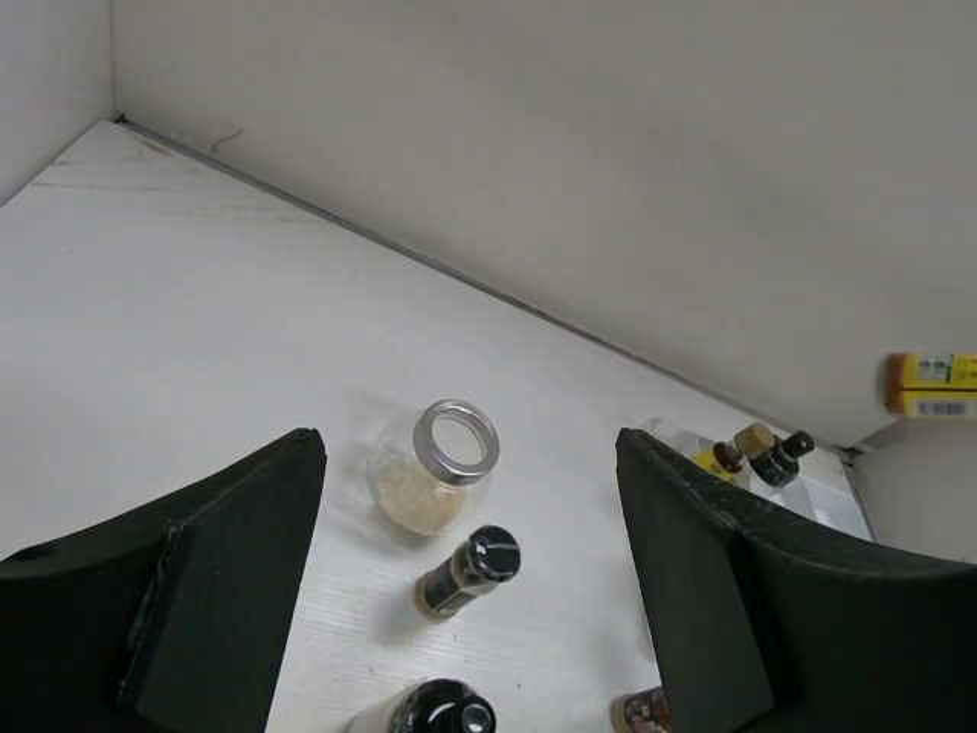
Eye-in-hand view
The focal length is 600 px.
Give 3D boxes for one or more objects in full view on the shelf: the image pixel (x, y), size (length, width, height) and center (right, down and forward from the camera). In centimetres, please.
1. small spice bottle: [490, 556], [3.8, 3.5, 10.5], [-2.0, 16.0, 44.7] cm
2. glass jar: [428, 472], [10.5, 8.2, 10.4], [-4.5, 8.7, 49.5] cm

